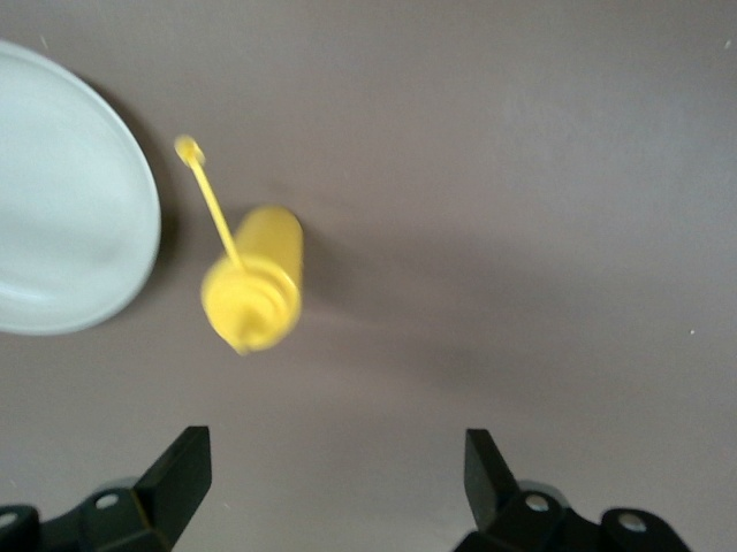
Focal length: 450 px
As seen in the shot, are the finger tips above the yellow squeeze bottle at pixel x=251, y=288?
No

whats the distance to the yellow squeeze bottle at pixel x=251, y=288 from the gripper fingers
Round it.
Roughly 4 inches

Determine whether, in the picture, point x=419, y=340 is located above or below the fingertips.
Above

